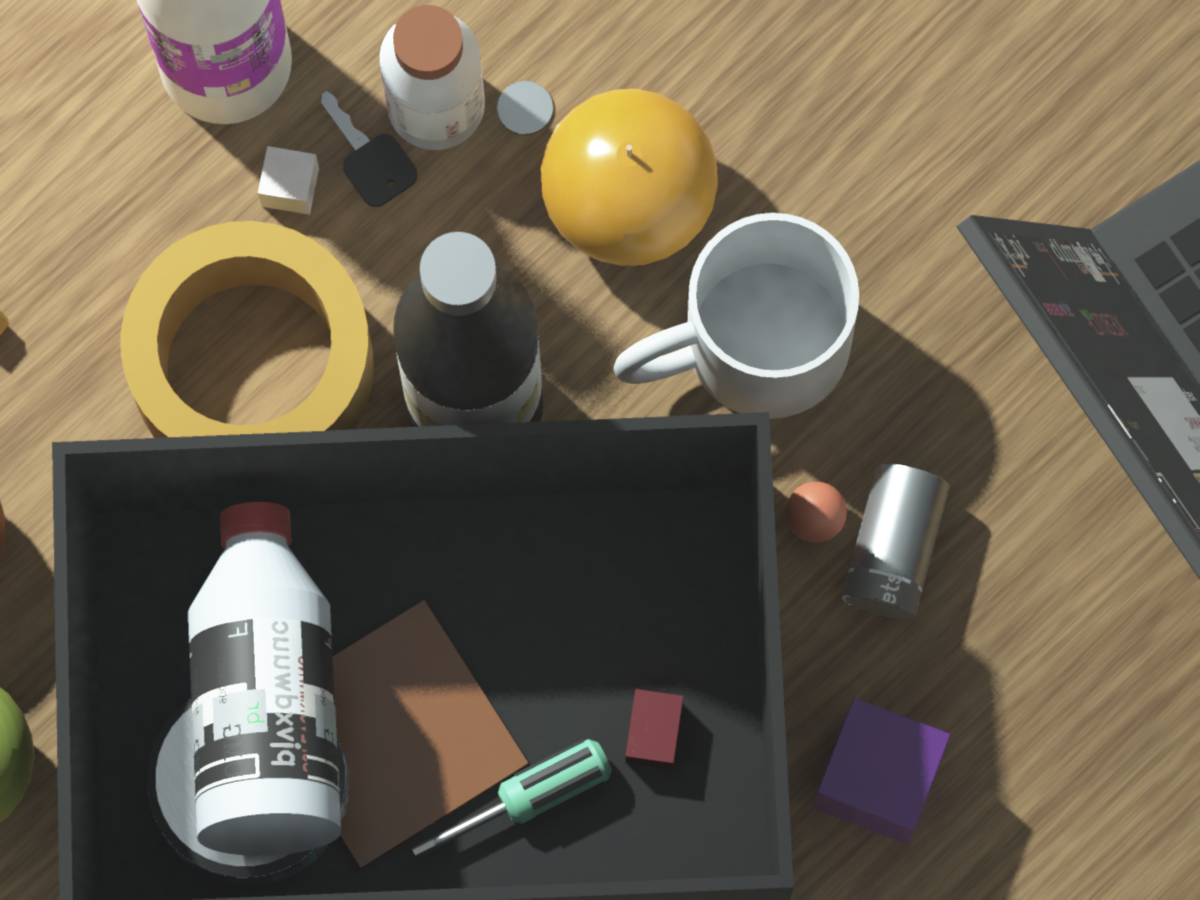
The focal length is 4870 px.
> Estimate the distance between the camera and the block at (288, 180).
[1] 216 centimetres [2] 148 centimetres [3] 101 centimetres
[1] 216 centimetres
> Need depth of the coin at (525, 108) from the camera.
[1] 139 centimetres [2] 219 centimetres [3] 344 centimetres
[2] 219 centimetres
> Tell me the distance from the viewpoint to the cube at (881, 771).
[1] 331 centimetres [2] 208 centimetres
[2] 208 centimetres
